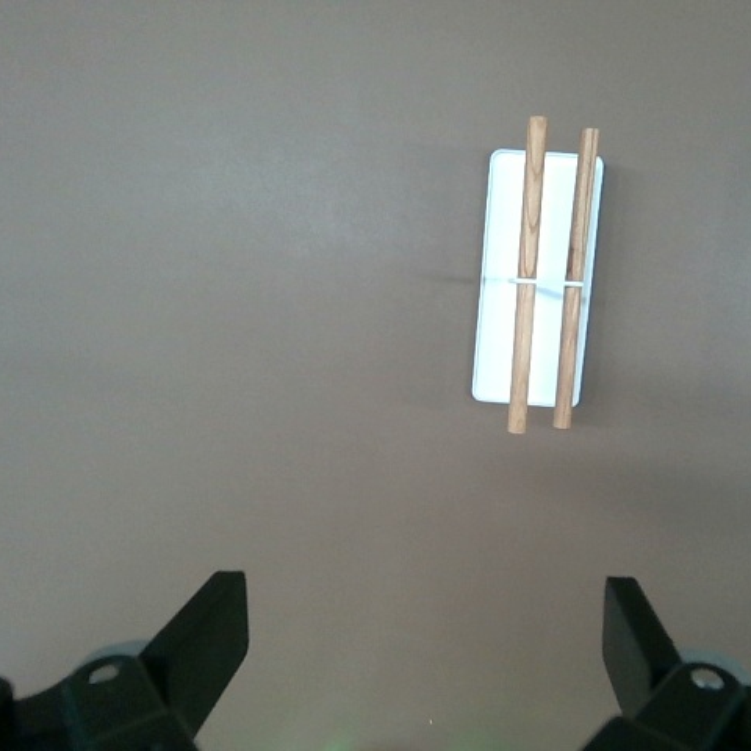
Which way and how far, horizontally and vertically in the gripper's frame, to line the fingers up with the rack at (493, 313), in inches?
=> right 1.5 and up 3.6
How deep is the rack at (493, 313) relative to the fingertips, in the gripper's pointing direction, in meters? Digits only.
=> 0.434
